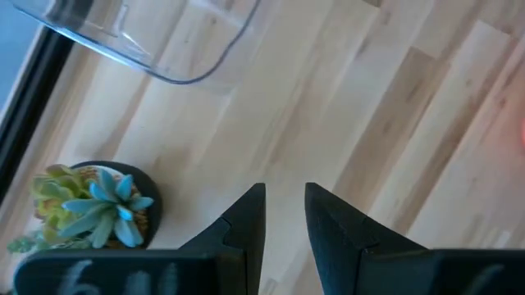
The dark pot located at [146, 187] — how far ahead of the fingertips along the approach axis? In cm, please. 12.9
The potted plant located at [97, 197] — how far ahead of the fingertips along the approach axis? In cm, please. 7.0
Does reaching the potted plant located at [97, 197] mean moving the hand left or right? left
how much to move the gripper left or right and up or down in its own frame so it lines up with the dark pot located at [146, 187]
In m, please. 0.124 to the left / 0.065 down
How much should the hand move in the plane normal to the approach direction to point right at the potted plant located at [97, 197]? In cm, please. 13.1 to the left / 4.2 down
